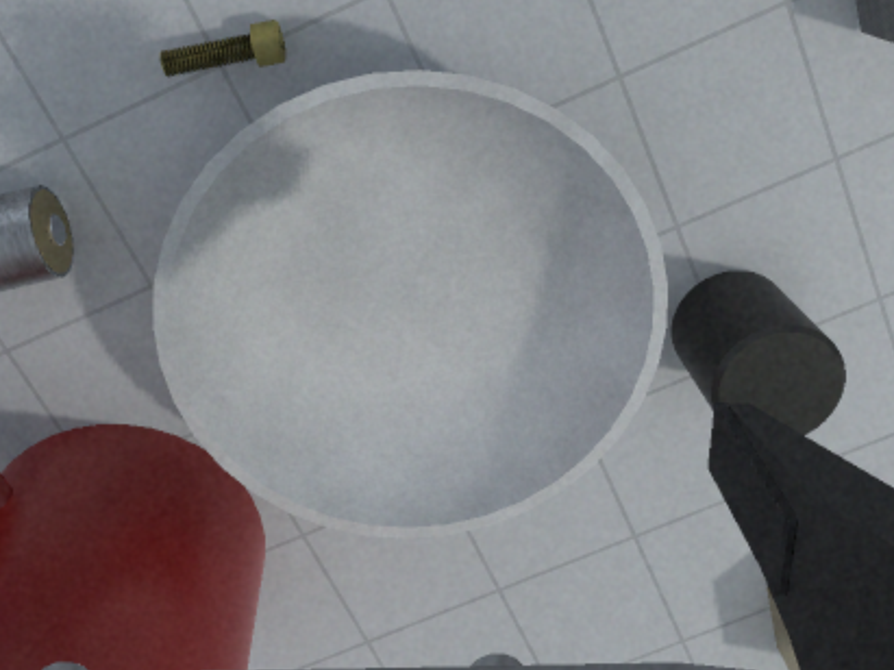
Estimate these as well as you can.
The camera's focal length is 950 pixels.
Q1. Say whether the mug at (85, 562) is less than 20 centimetres from the pincer tips. (Y/N)
A1. Y

Q2. can u tell if the bowl at (410, 303) is left or right of gripper
A2. right

Q3. If the end effector should aim straight at the bolt at (229, 51), what in-plane move is needed?
A3. left by 2.7 centimetres and up by 4.3 centimetres

Q4. Can you tell me the distance from the gripper's fingers to the cylinder at (758, 351)?
A4. 10.6 centimetres

